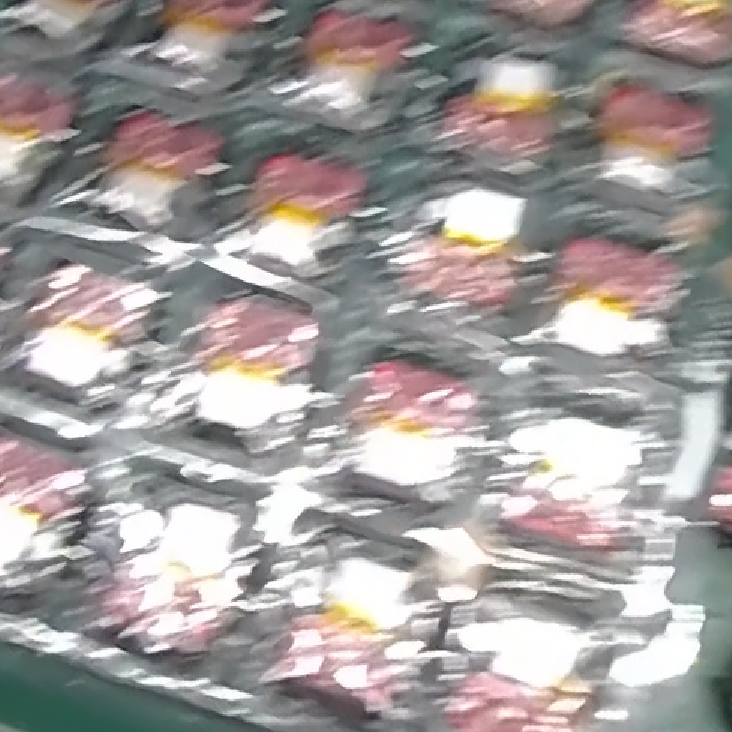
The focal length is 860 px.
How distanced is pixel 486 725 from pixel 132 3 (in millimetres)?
241

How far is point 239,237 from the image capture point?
9.86 inches

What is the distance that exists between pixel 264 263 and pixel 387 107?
0.07 metres

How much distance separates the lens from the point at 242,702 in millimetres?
219

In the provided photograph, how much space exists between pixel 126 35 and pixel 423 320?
0.14m

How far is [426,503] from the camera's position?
0.782ft

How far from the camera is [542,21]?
278 mm

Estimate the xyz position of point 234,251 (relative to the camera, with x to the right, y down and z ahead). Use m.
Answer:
(-0.038, -0.034, 0.247)

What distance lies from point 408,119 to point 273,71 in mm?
46

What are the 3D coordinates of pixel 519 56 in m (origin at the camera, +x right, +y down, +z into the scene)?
(0.049, -0.100, 0.276)

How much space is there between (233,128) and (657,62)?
13.8cm

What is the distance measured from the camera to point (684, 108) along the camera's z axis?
0.895 feet

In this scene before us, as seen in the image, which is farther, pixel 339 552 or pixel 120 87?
pixel 120 87

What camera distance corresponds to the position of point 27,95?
26.8 cm

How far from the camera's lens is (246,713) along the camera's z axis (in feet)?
0.72

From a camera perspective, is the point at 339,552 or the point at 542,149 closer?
the point at 339,552

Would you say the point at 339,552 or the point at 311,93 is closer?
the point at 339,552

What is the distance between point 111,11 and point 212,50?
37mm

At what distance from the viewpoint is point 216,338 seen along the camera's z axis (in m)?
0.25

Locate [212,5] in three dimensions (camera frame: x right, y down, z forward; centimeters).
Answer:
(-5.1, -11.9, 27.7)

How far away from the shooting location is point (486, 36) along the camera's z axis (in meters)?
0.28
